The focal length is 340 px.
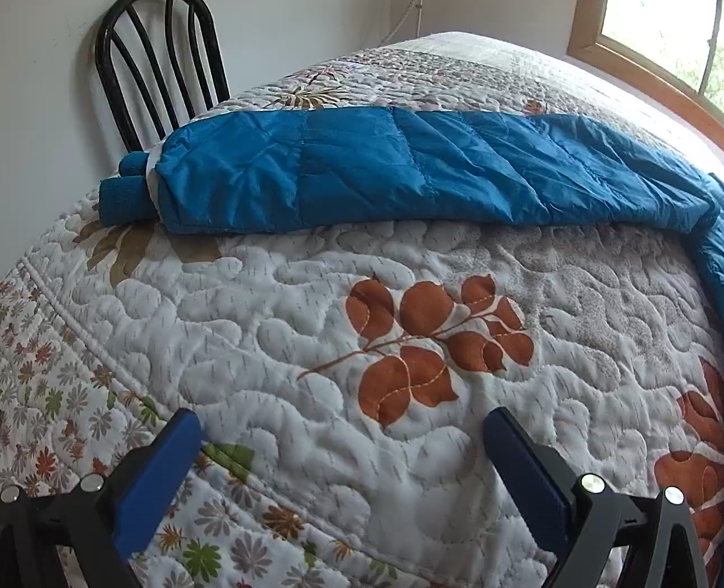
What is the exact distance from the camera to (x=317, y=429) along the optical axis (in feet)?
0.346

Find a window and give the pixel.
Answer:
(703, 35)

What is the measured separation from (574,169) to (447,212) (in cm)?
10.9

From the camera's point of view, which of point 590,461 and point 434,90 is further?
point 434,90

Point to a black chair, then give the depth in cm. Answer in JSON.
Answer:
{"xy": [152, 57], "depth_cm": 54.6}

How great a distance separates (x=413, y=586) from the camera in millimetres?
72

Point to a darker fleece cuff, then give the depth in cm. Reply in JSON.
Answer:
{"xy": [126, 191], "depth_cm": 16.4}

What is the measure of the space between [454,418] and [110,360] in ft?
0.466

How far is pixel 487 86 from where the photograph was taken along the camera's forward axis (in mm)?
361

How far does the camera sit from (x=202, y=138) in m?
0.190

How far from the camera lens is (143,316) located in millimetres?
134

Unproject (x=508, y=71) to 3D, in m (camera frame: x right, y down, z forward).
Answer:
(0.262, -0.397, 0.476)

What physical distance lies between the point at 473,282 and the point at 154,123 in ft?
2.774

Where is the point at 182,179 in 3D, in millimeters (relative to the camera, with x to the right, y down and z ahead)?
(-96, -64, 162)

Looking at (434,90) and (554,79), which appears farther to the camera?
(554,79)

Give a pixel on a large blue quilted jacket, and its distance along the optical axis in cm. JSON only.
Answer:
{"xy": [397, 169], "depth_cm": 17.0}

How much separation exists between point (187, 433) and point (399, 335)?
0.274 ft

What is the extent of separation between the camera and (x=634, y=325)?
0.132 meters

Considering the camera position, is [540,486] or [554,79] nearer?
[540,486]

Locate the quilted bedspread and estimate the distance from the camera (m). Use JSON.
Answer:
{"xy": [285, 308], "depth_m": 0.137}

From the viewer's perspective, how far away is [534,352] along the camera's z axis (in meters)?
0.124

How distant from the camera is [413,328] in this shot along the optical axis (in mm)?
132
